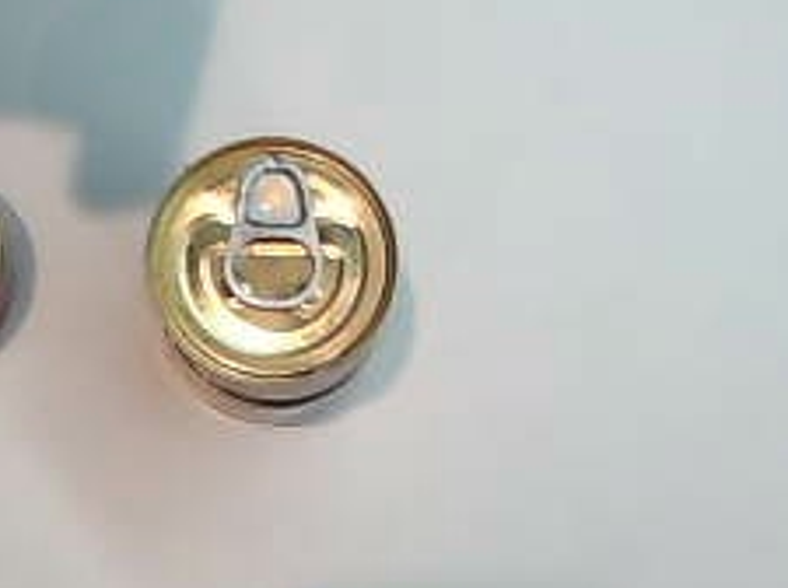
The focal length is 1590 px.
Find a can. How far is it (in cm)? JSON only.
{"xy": [267, 239], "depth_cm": 33.8}
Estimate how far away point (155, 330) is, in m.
0.40
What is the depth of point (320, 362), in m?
0.33
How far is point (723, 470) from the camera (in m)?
0.40
